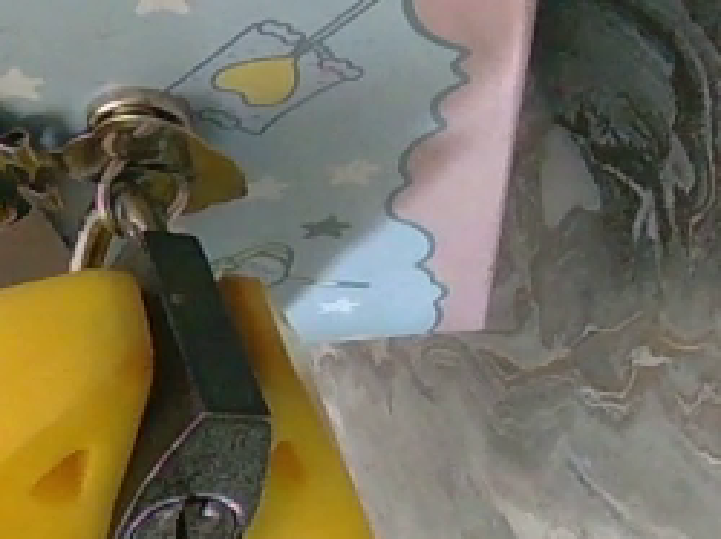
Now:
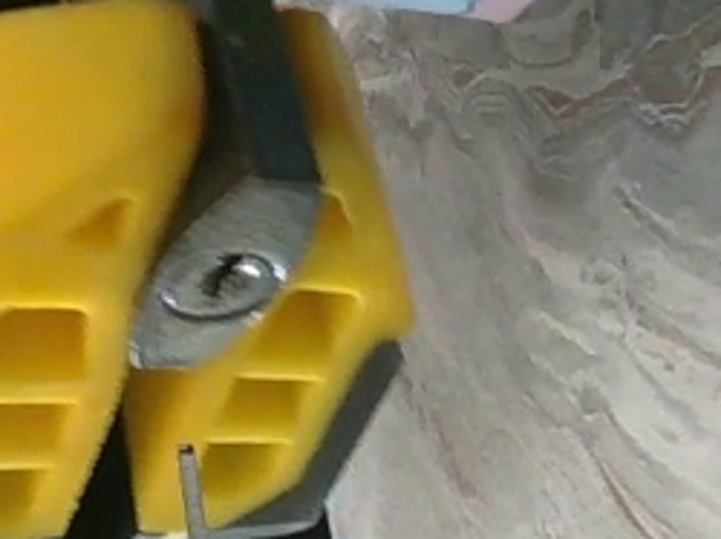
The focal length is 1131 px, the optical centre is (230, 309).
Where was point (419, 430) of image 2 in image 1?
out of view
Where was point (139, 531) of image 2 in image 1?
out of view
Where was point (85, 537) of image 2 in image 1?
out of view
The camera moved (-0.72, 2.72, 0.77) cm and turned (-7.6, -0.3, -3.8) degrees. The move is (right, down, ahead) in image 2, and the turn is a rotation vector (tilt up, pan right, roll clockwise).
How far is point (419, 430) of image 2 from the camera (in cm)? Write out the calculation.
Match in image 1: out of view, so can't triangulate
Depth ≈ 33.9 cm
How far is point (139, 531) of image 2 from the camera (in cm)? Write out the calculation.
Match in image 1: out of view, so can't triangulate
Depth ≈ 13.8 cm
